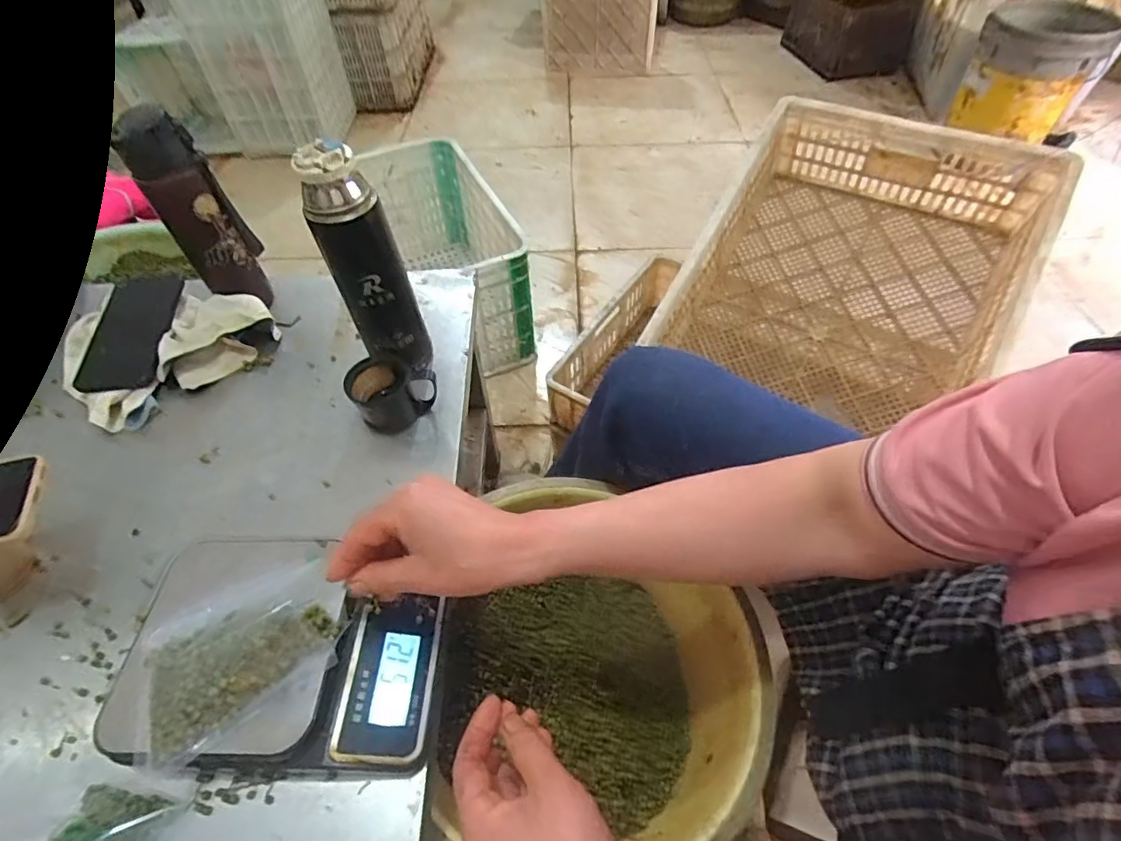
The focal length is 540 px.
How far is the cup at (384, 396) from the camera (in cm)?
55.4
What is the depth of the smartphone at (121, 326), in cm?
61.6
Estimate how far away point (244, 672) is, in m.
0.35
